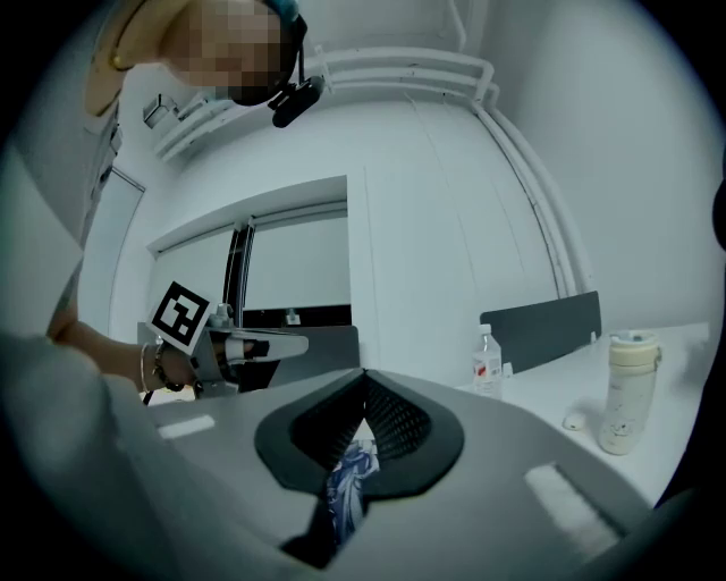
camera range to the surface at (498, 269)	0.66 m.
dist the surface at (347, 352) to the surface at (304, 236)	0.73 m.
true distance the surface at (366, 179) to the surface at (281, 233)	0.61 m.
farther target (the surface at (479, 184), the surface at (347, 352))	The surface at (479, 184).
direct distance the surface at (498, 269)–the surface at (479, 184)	0.50 m.
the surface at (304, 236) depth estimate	0.96 m.
